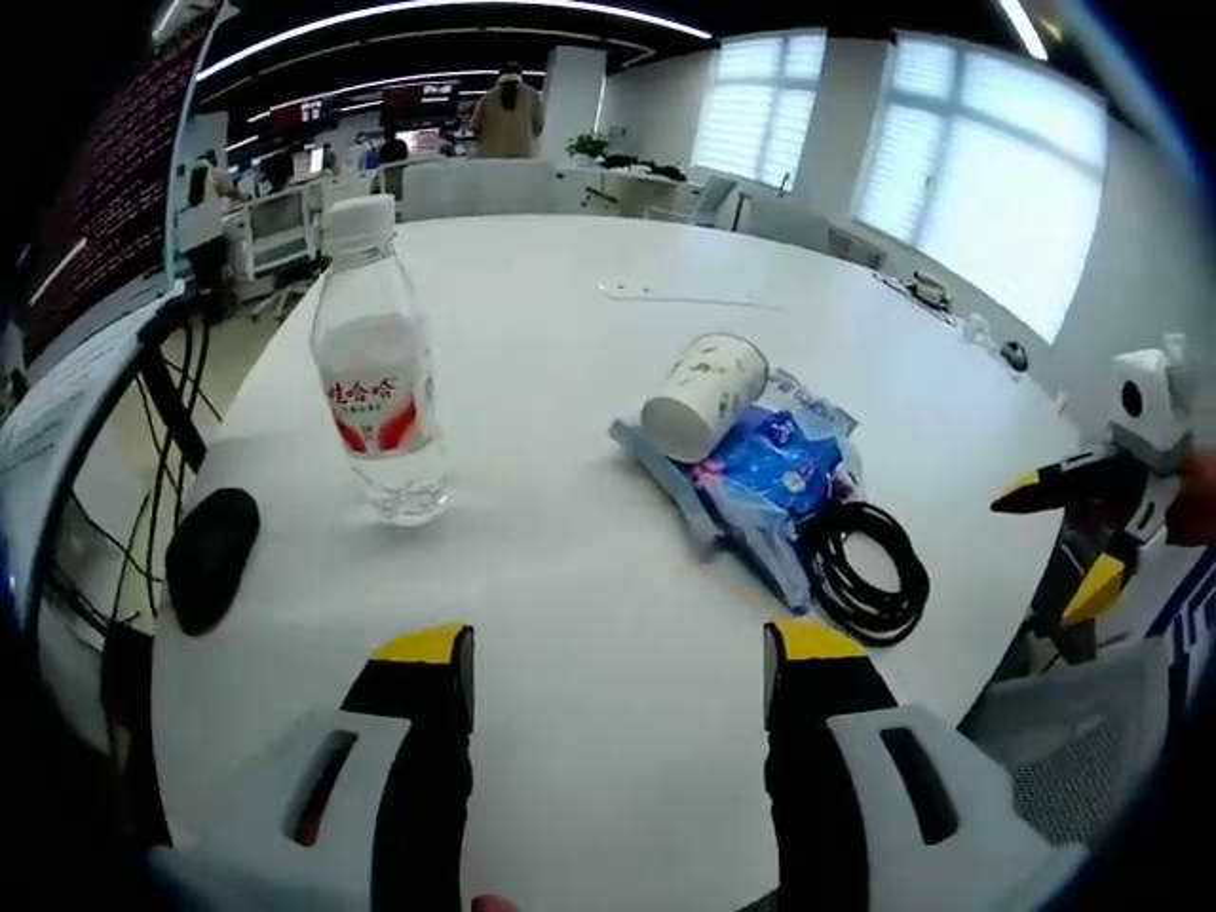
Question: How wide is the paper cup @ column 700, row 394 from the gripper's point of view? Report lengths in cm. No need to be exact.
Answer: 5 centimetres

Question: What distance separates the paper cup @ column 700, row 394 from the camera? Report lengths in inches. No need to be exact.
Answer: 9 inches

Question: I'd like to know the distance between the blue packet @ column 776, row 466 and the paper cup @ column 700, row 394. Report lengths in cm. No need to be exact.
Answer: 8 centimetres

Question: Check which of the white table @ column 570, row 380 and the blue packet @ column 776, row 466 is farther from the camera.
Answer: The white table

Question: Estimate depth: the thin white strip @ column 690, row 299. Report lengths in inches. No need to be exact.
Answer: 21 inches

